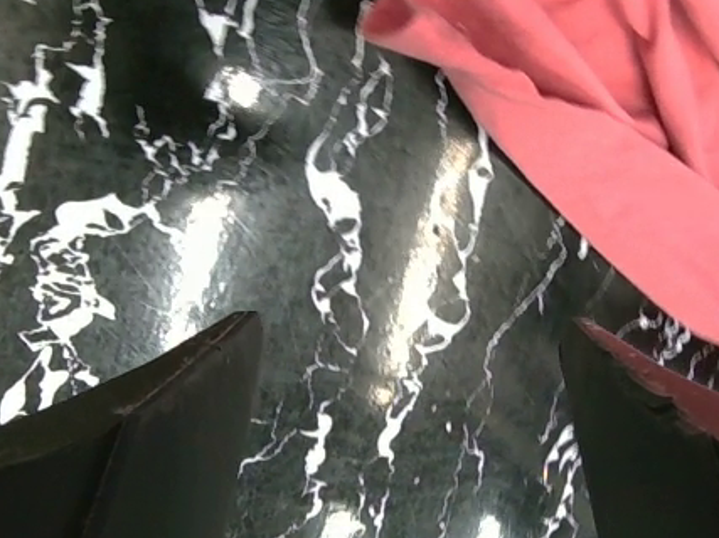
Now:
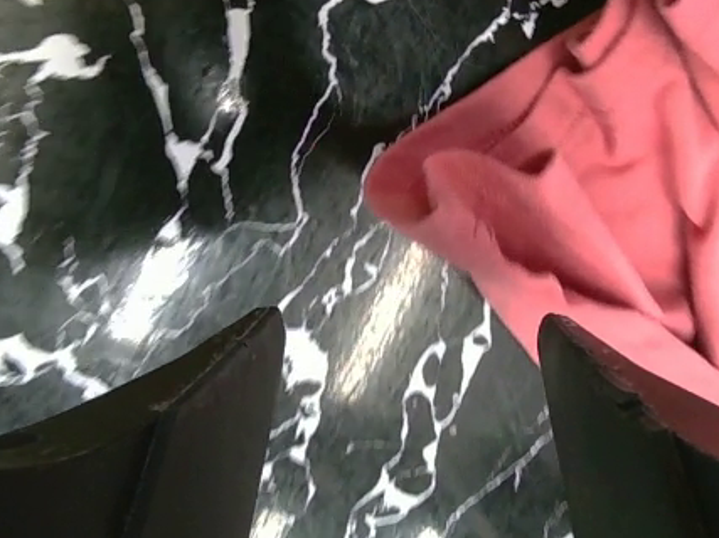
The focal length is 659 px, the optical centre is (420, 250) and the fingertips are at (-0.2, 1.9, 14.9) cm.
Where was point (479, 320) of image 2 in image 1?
[478, 152]
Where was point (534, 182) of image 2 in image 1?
out of view
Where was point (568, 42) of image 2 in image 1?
out of view
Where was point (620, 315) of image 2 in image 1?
[591, 115]
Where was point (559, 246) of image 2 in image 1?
[527, 54]
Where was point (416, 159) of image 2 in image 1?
[398, 4]
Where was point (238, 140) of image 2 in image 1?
[256, 9]
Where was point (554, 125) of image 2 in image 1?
out of view
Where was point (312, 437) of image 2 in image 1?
[358, 272]
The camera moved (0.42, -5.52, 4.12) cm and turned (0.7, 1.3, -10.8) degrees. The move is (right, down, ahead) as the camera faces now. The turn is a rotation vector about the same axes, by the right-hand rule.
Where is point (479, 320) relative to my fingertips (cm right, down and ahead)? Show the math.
In image 1: (478, 152)
Lens distortion: small
Corrected for the turn = (478, 152) rotated by (-0.7, -1.3, 10.8) degrees = (479, 172)
Parallax in y = 172 - 320 = -148 px
Pixels from centre = 172 - 250 = -78 px
Depth = (focal length * move down - pixels from centre * move ahead) / parallax = (659 * (-5.52) - (-78) * 4.12) / (-148) = (-3637.68 - (-321.36)) / (-148) = -3316.32 / (-148) = 22.4 cm
Right of the camera = (x - centre x) * depth / focal length = (479 - 420) * 22.4 / 659 = 2.0 cm
Down from the camera = (y - centre y) * depth / focal length = (320 - 250) * 22.4 / 659 = 2.4 cm
Offset = (right, down, depth) - fingertips = (2.0, 2.4, 22.4) - (-0.2, 1.9, 14.9) = (2.2, 0.5, 7.5) cm
Would closing now pinch that exact spot? no
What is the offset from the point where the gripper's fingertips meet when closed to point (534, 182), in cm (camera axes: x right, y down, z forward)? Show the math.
In image 1: out of view, so can't triangulate
Depth by eye ~ 17.2 cm
Right of the camera = (x - centre x) * depth / focal length = (534 - 420) * 17.2 / 659 = 3.0 cm
Down from the camera = (y - centre y) * depth / focal length = (182 - 250) * 17.2 / 659 = -1.8 cm
Offset = (right, down, depth) - fingertips = (3.0, -1.8, 17.2) - (-0.2, 1.9, 14.9) = (3.2, -3.7, 2.3) cm
Would closing now pinch that exact spot? no
